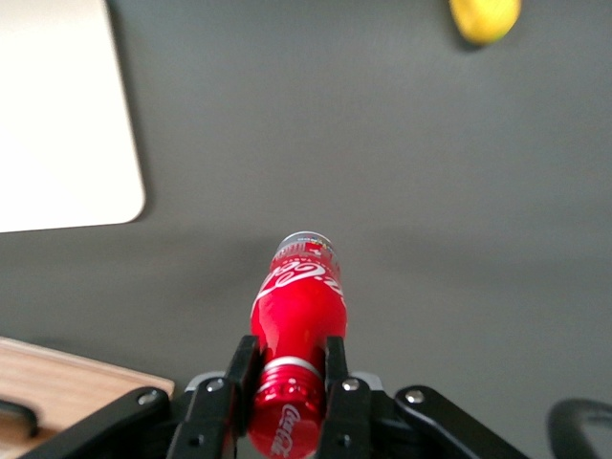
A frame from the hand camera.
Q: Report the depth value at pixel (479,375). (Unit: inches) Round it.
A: Somewhere near 20 inches.
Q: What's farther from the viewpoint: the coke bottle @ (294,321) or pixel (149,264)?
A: Pixel (149,264), I'd say.
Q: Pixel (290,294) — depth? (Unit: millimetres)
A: Looks like 165 millimetres.
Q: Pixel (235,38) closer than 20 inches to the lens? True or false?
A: true
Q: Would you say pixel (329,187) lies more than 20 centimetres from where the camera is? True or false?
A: true
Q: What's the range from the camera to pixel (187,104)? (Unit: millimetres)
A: Pixel (187,104) sits about 415 millimetres away.
